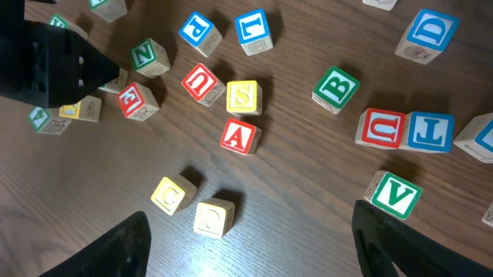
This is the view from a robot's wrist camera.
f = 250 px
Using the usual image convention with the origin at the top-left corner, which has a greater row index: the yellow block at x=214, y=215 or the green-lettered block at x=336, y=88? The yellow block.
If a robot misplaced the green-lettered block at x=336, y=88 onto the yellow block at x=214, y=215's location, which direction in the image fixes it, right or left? Right.
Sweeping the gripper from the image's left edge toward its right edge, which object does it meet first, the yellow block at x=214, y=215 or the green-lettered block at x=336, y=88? The yellow block.
